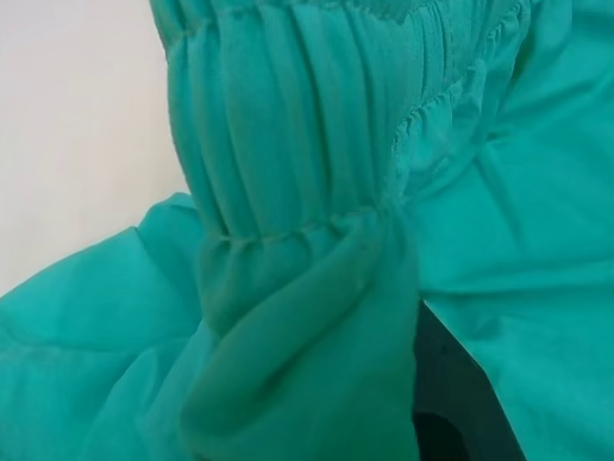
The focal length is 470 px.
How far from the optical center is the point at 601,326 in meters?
0.12

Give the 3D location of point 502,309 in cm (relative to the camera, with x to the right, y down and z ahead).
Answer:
(4.8, 2.0, 11.7)

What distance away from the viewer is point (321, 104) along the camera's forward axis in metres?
0.06

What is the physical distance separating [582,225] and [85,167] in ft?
0.61

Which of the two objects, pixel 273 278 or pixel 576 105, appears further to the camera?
pixel 576 105

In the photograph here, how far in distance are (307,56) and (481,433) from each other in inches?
2.11

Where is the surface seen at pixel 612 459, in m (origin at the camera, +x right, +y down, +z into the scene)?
(0.070, 0.052, 0.108)

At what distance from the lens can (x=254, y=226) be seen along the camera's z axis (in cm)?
6.2

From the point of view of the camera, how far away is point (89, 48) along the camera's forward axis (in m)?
0.24

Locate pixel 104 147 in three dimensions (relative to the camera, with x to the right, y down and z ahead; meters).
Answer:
(-0.089, -0.037, 0.204)

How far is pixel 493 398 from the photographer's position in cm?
6.5

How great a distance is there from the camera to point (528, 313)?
0.12 m

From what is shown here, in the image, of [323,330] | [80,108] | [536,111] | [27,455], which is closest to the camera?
[323,330]

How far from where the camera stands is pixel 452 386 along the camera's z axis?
65 millimetres

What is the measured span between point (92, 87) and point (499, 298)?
8.07 inches

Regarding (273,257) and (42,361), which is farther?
(42,361)

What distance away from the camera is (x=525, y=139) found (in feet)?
0.46

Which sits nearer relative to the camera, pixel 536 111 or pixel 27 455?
pixel 27 455

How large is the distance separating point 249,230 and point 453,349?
0.111 ft

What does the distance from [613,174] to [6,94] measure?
0.26 m

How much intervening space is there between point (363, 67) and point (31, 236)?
0.560ft

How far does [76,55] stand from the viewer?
0.24 m

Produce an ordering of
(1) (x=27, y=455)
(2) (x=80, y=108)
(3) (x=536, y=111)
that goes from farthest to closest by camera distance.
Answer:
(2) (x=80, y=108), (3) (x=536, y=111), (1) (x=27, y=455)
